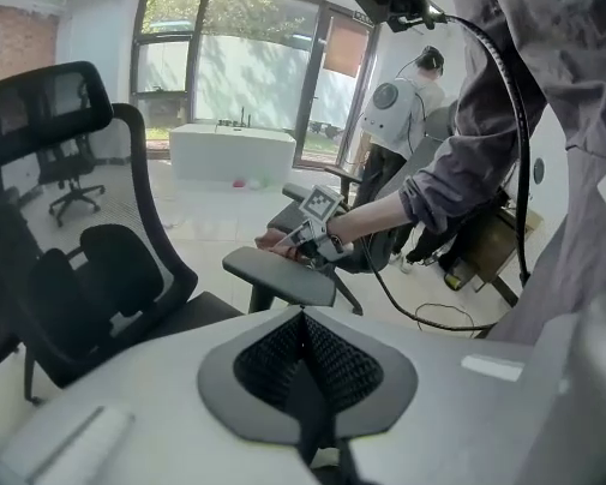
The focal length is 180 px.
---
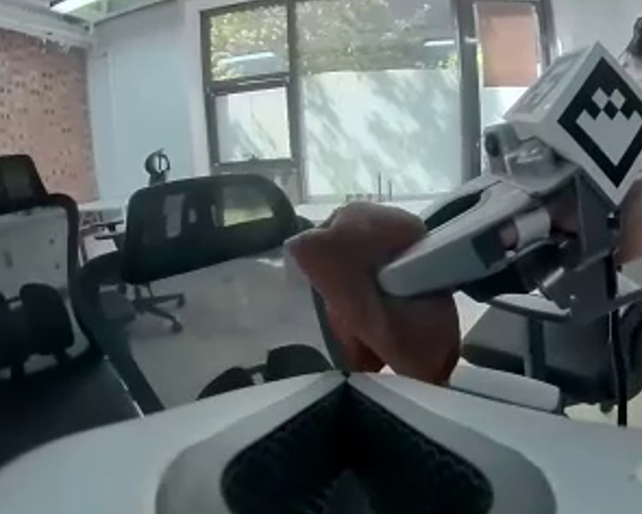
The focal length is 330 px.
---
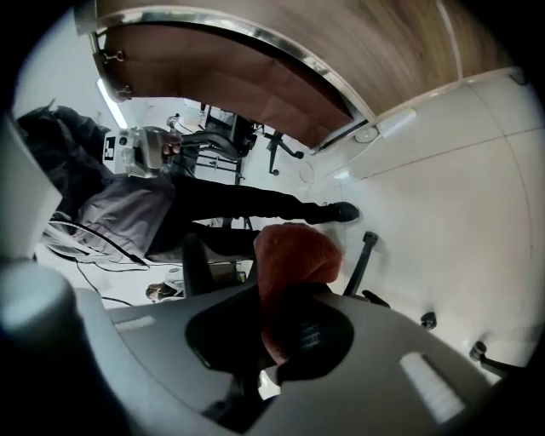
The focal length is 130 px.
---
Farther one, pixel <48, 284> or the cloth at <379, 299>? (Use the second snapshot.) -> Pixel <48, 284>
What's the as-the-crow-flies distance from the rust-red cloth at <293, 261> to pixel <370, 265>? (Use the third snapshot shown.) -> 0.62 m
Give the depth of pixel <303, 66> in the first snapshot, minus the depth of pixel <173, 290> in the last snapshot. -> 0.41 m
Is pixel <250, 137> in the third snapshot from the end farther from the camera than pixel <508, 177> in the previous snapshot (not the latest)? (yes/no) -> Yes
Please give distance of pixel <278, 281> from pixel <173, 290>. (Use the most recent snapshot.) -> 2.20 m
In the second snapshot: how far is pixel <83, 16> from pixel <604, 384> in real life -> 4.62 m
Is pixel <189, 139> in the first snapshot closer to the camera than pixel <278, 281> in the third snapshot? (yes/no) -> No
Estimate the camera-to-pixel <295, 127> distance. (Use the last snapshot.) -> 0.46 m
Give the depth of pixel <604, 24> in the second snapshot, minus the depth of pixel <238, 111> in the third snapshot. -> 1.56 m
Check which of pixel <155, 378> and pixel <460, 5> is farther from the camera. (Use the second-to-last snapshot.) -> Pixel <460, 5>
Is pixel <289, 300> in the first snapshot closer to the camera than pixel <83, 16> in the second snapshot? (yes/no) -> Yes
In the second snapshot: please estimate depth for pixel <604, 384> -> 0.71 m
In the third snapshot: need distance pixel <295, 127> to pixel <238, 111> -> 0.24 m
